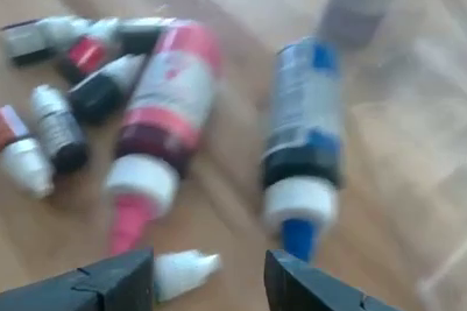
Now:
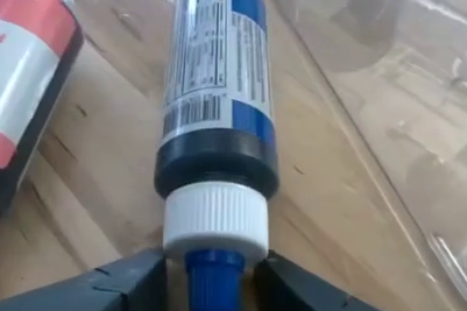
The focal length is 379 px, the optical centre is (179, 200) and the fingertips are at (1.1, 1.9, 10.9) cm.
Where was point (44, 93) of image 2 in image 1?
[210, 104]
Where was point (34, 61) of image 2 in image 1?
[205, 82]
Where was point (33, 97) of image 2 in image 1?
[205, 105]
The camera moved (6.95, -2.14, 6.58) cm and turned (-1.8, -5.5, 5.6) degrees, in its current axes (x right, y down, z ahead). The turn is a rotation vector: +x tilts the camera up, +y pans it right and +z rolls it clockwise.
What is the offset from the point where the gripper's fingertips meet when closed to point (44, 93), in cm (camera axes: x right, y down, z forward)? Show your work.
Same point in image 1: (210, 104)
Lens distortion: small
With the camera's turn undone = (210, 104) rotated by (1.8, 5.5, -5.6) degrees = (237, 86)
Shift in x = 237 - 44 = 193 px
Pixels from centre = 237 - 179 = 58 px
Depth = (focal length * move right - pixels from centre * move ahead) / shift = (379 * 6.95 - 58 * 6.58) / 193 = (2634.05 - 381.64) / 193 = 2252.41 / 193 = 11.7 cm
Right of the camera = (x - centre x) * depth / focal length = (44 - 179) * 11.7 / 379 = -4.2 cm
Down from the camera = (y - centre y) * depth / focal length = (93 - 200) * 11.7 / 379 = -3.3 cm
From the fingertips = (right, down, depth) - fingertips = (-4.2, -3.3, 11.7) - (1.1, 1.9, 10.9) = (-5.3, -5.2, 0.8) cm
Between the fingers? no
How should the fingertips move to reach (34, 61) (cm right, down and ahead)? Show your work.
Same point in image 1: (205, 82)
Lens distortion: small
With the camera's turn undone = (205, 82) rotated by (1.8, 5.5, -5.6) degrees = (230, 64)
Shift in x = 230 - 34 = 196 px
Pixels from centre = 230 - 179 = 51 px
Depth = (focal length * move right - pixels from centre * move ahead) / shift = (379 * 6.95 - 51 * 6.58) / 196 = (2634.05 - 335.58) / 196 = 2298.47 / 196 = 11.7 cm
Right of the camera = (x - centre x) * depth / focal length = (34 - 179) * 11.7 / 379 = -4.5 cm
Down from the camera = (y - centre y) * depth / focal length = (61 - 200) * 11.7 / 379 = -4.3 cm
From the fingertips = (right, down, depth) - fingertips = (-4.5, -4.3, 11.7) - (1.1, 1.9, 10.9) = (-5.6, -6.2, 0.8) cm
Between the fingers? no
